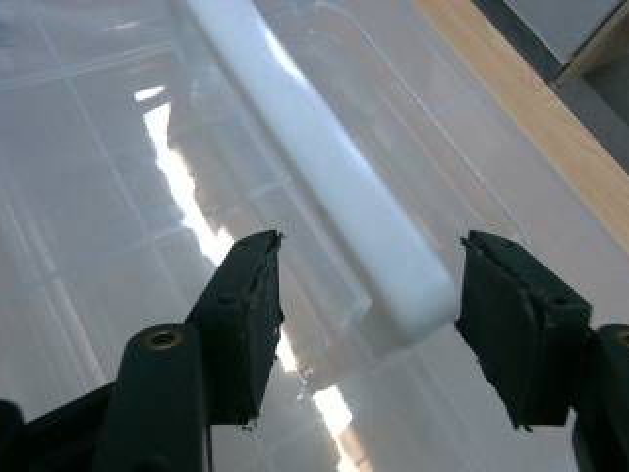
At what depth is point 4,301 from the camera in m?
0.265

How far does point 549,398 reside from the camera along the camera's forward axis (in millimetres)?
71

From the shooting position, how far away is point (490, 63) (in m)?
0.440

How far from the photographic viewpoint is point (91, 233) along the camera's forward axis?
0.954 ft

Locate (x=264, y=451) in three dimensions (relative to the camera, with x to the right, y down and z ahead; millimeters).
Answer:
(-30, 129, 255)

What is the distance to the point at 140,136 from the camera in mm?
327

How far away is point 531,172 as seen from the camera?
38.8 cm

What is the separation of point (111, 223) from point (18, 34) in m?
0.184

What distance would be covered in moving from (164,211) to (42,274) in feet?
0.274

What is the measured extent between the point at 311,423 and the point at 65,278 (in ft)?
0.592

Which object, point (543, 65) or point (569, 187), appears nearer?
point (569, 187)

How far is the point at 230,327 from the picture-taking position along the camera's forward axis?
6.9 centimetres

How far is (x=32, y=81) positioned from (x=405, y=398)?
14.09 inches

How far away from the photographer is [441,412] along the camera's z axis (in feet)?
0.926

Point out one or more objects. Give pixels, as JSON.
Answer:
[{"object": "white handle", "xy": [343, 197]}]

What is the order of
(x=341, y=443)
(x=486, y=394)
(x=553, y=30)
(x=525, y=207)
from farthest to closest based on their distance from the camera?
(x=553, y=30) → (x=525, y=207) → (x=486, y=394) → (x=341, y=443)

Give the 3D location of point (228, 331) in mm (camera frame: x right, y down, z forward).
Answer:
(-14, 15, 69)

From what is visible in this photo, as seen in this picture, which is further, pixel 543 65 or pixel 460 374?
pixel 543 65
